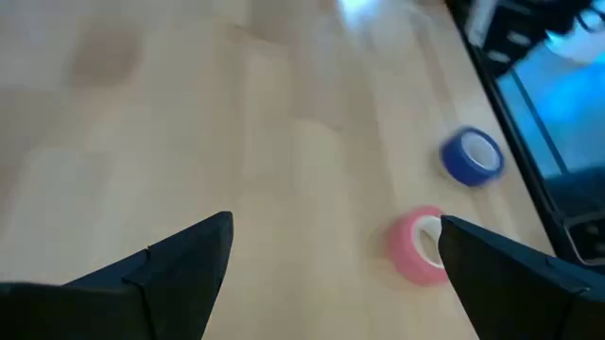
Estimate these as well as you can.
What's the depth to pixel (62, 93)? Answer in centimeters. Roughly is fine. Answer: 23 cm.
Pixel (548, 242) — depth? Answer in centimeters. Roughly is fine. Answer: 32 cm.
I need to know: is pixel (186, 29) over 20 cm from the camera? Answer: Yep.
is pixel (514, 180) behind pixel (254, 235) depth-wise Answer: Yep.
camera to pixel (340, 192) distance pls
Answer in centimeters. Roughly is fine. Answer: 27 cm.
Find the depth of pixel (39, 19). Answer in centimeters. Roughly is fine. Answer: 25 cm.
